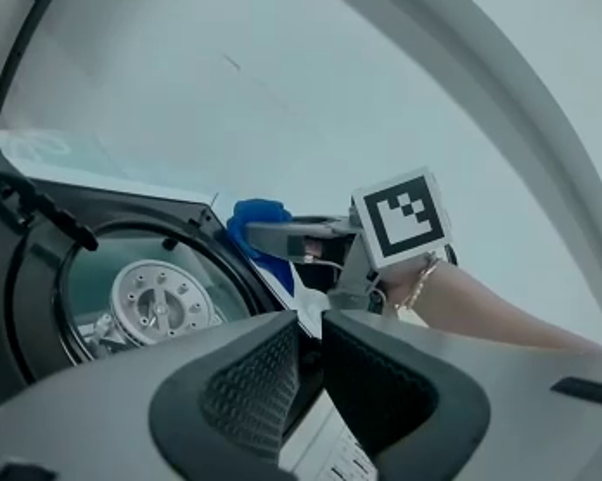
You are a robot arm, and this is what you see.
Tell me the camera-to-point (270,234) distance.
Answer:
0.248 metres.
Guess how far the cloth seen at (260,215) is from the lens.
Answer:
0.267 metres.
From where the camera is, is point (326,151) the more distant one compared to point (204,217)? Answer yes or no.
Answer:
Yes.
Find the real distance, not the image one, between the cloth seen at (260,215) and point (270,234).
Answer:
0.031 metres.
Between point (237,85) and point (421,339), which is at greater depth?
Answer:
Point (237,85).
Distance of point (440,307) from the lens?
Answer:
0.219 metres.
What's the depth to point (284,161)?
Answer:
0.695 metres.
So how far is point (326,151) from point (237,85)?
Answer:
0.309 metres.
